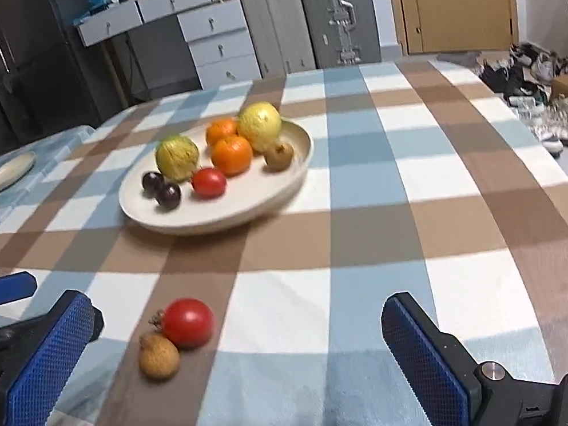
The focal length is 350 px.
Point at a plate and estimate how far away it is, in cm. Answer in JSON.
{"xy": [7, 174], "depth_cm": 87.4}
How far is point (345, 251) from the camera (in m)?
0.236
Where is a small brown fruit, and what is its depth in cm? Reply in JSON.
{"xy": [159, 357], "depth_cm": 18.1}
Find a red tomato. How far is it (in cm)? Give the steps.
Pixel: (210, 182)
Edges: (191, 182), (226, 182)
Span in pixels = 226 - 191 = 35 px
Actual span ≈ 3.2 cm
Depth = focal length * actual span / span in pixels = 350 * 3.2 / 35 = 32.0 cm
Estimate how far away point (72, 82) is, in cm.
194.2
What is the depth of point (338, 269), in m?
0.226
